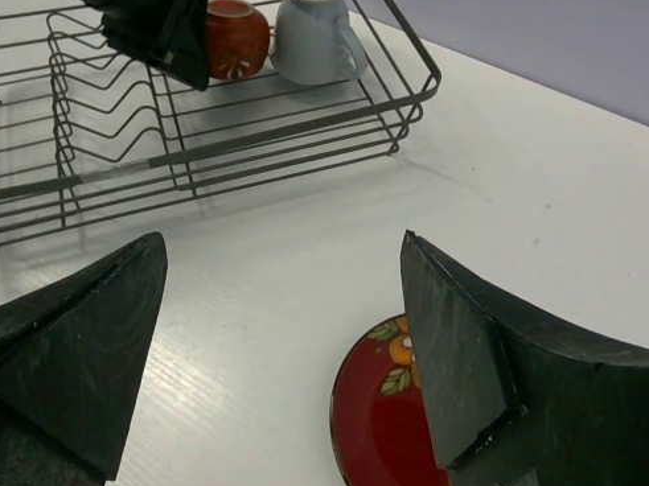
does the gripper need to shift right to line up with the upturned pale cup
Yes or no?
yes

How much further along its pointing direction must the tool tip go to reach the level of the red floral plate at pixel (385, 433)?
roughly 14 mm

Whether the red floral plate is to the gripper's right. Yes or no?
yes

